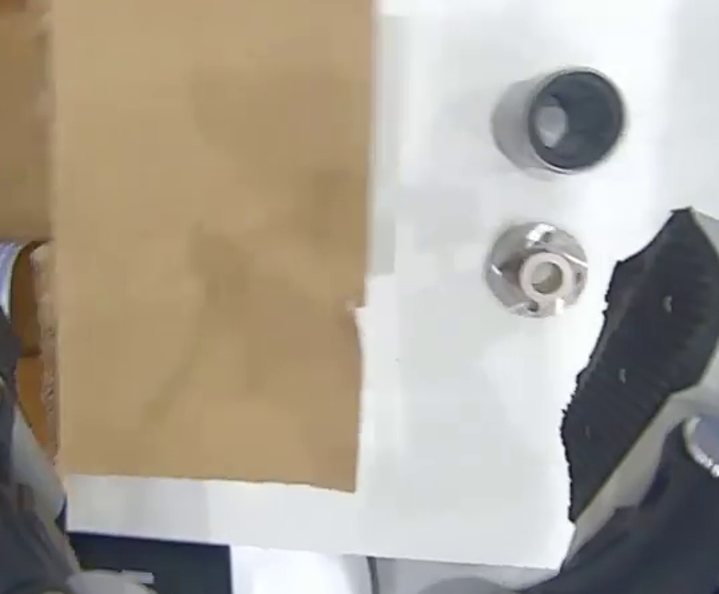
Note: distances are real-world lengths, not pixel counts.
Checking: how far is pixel column 565, row 110 from pixel column 663, row 201?
113 millimeters.

How far from the silver metal fitting at column 536, row 269 is the small dark cylinder at column 559, row 118?
105 millimeters.

What is the direct line distance between pixel column 92, row 312 and pixel column 296, row 3?
139 millimeters.

hey which is further back, the silver metal fitting at column 536, row 269 or pixel column 34, row 488
The silver metal fitting at column 536, row 269.

Estimate the distance between the camera and the small dark cylinder at column 559, row 118.
310 millimeters.

From the camera's point of view, which is nearer: pixel column 663, row 201 or pixel column 296, row 3?
Pixel column 296, row 3.

What's the depth of pixel column 565, row 110 in this frame?
309 millimeters.

From this vantage point, how far off is pixel column 92, row 312?
241 millimeters.

